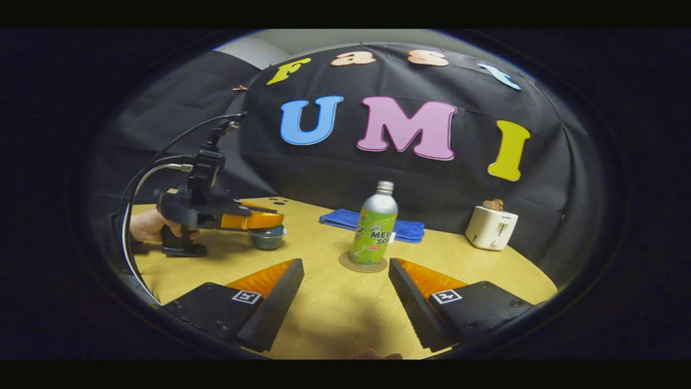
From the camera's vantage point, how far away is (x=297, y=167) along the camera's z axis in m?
0.81

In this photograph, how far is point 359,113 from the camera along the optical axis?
2.008 ft

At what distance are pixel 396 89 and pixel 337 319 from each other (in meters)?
0.80

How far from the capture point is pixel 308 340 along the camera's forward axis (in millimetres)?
134

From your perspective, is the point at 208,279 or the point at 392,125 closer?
the point at 208,279

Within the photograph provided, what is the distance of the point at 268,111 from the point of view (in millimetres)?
744

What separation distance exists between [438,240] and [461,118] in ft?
1.66

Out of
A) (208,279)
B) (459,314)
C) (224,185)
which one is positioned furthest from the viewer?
(224,185)

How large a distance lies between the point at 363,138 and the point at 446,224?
0.50 metres

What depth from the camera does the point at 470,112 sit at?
16.79 inches

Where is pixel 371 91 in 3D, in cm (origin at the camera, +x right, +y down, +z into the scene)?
(12.1, -55.6, 56.1)

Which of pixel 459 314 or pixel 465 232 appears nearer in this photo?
pixel 459 314

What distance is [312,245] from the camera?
1.285ft

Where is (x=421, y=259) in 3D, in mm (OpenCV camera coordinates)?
(180, 122, 363)

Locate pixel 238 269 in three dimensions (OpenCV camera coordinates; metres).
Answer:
(-0.170, 0.108, 0.239)

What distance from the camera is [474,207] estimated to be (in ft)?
1.75

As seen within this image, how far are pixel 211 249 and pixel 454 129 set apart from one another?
814 millimetres

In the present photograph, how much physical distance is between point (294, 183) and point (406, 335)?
32.44 inches

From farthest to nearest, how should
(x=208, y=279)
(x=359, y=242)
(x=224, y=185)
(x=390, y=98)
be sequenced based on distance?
(x=224, y=185) > (x=390, y=98) > (x=359, y=242) > (x=208, y=279)

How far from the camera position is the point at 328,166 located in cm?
74.0

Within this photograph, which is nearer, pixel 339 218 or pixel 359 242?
pixel 359 242

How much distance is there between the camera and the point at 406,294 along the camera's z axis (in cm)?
10.2

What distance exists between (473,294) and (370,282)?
0.22 metres
